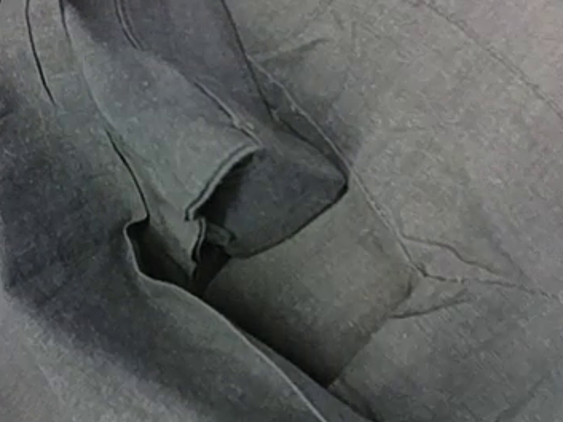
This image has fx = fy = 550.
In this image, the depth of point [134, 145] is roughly 14.3 cm.
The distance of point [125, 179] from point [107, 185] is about 0.6 cm.
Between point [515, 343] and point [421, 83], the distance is 8.0 cm.
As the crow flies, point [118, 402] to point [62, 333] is 2.6 cm.
